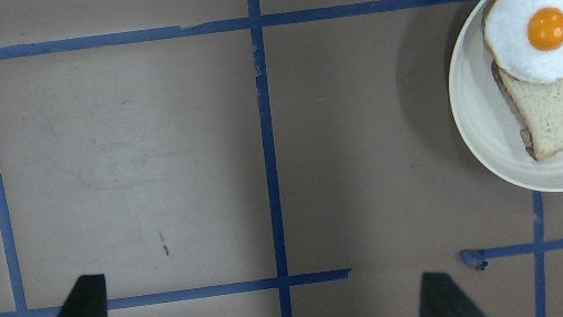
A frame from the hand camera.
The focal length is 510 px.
To line the bread up with the gripper, the robot's other arm would have to move it in this image to the left.
The direction the fried egg must move sideways to be horizontally centred in the image is left.
Considering only the image's vertical axis, the way the bread lies from the fried egg is down.
